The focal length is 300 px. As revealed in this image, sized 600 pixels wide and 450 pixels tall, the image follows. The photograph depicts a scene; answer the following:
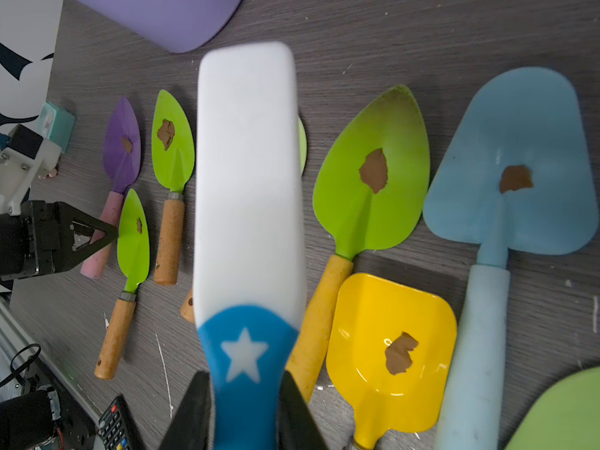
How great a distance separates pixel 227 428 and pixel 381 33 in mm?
247

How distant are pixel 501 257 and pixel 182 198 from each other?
25.9 cm

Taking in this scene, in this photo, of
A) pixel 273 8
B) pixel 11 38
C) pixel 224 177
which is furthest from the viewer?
pixel 11 38

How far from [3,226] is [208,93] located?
283 millimetres

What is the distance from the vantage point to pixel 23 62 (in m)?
0.46

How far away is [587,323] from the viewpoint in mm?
176

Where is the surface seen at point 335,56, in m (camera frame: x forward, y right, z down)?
(0.240, 0.026, -0.124)

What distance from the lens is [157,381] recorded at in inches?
11.95

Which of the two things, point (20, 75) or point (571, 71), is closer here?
point (571, 71)

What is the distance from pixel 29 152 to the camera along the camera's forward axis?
26.1 centimetres

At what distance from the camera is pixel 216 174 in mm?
79

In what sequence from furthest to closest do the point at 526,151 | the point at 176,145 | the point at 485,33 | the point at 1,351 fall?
the point at 1,351, the point at 176,145, the point at 485,33, the point at 526,151

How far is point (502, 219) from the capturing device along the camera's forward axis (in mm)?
186

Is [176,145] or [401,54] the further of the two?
[176,145]

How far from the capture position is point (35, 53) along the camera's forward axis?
474 millimetres

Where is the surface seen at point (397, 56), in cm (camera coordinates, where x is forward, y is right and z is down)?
(22.2, 6.6, -11.1)

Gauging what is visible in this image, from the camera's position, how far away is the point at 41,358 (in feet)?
1.38

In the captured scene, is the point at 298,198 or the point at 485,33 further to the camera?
the point at 485,33

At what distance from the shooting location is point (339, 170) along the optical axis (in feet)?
0.73

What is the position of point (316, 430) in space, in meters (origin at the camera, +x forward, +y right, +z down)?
(0.062, 0.003, 0.038)

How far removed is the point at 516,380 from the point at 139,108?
1.371ft

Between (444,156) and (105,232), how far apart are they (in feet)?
1.11

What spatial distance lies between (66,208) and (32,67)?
1.402 ft
